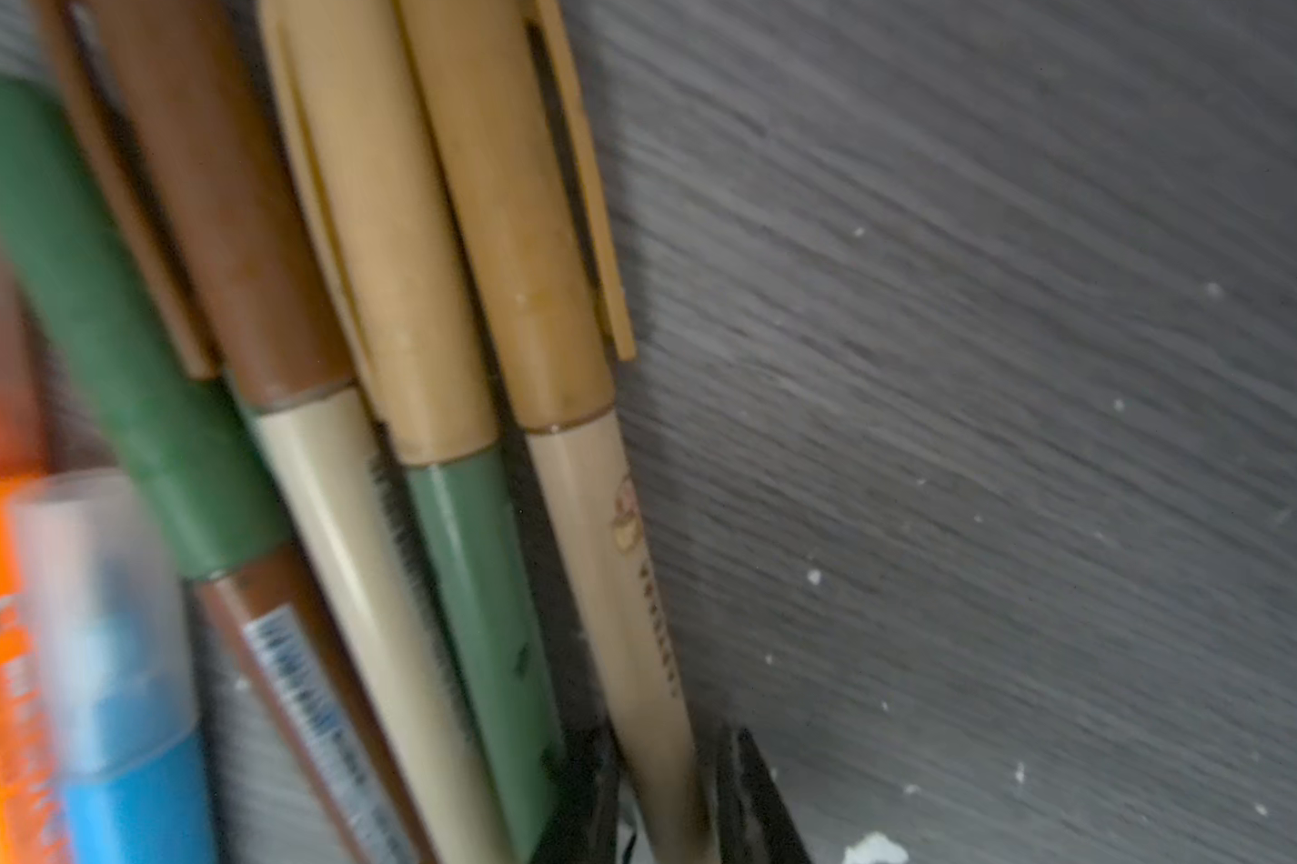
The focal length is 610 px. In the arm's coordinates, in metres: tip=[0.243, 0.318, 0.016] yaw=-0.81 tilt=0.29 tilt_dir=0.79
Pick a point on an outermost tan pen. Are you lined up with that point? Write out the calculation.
Outermost tan pen: pixel (632, 612)
Going straight down, the gripper lands at: (669, 739)
Gap right in the picture ~ -0.005 m
Gap up in the picture ~ 0.025 m
Picture right, in the arm's axes = (cos(yaw), sin(yaw)) = (cos(-0.81), sin(-0.81)) = (0.689, -0.724)
Picture up, in the arm's axes = (-sin(yaw), cos(yaw)) = (0.724, 0.689)
Move = gap right * picture right + gap up * picture up = -0.005 * (0.689, -0.724) + 0.025 * (0.724, 0.689) = (0.015, 0.021) m
New position = tip + move = (0.243, 0.318) + (0.015, 0.021) = (0.258, 0.339) m
Length of the move = sqrt(0.015**2 + 0.021**2) = 0.026 m
Lined up (within 0.02 m)? 0.026 >= 0.02, so no
